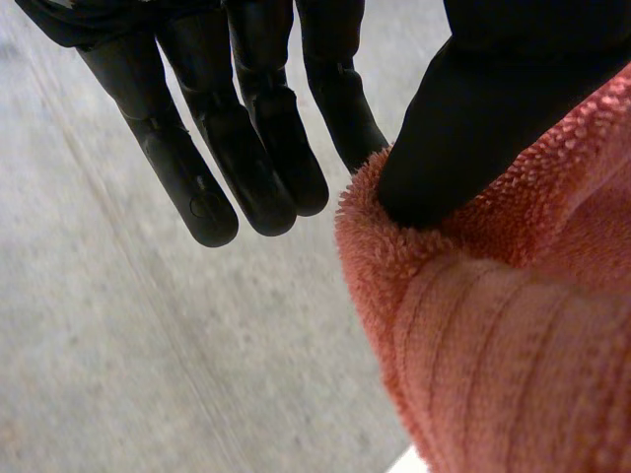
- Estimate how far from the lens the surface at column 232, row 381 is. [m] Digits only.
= 0.68
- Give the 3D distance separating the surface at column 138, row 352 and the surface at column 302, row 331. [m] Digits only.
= 0.30
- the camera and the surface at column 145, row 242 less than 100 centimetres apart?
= Yes.
